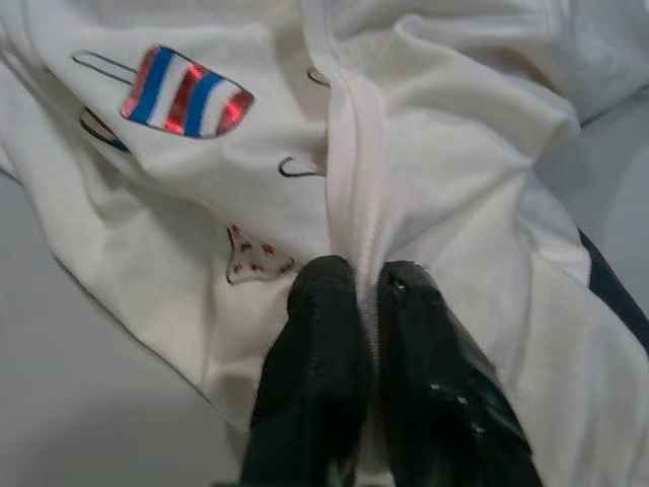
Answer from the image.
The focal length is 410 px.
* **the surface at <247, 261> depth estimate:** 13.4cm
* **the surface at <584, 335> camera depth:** 11.6cm
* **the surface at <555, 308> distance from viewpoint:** 12.2cm
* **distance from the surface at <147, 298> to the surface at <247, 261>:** 6.1cm
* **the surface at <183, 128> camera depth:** 15.1cm
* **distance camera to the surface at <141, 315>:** 16.7cm
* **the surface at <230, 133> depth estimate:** 14.2cm
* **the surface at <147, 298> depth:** 16.8cm
